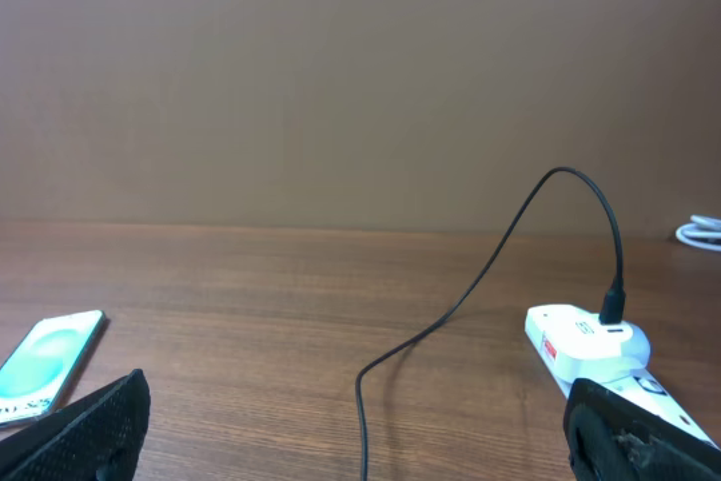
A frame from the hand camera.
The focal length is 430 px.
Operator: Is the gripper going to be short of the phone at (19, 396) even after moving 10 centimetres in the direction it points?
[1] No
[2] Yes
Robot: [2]
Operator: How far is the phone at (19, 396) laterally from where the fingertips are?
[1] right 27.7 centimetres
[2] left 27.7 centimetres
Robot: [2]
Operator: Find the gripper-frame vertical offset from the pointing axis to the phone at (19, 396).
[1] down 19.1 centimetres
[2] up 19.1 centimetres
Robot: [1]
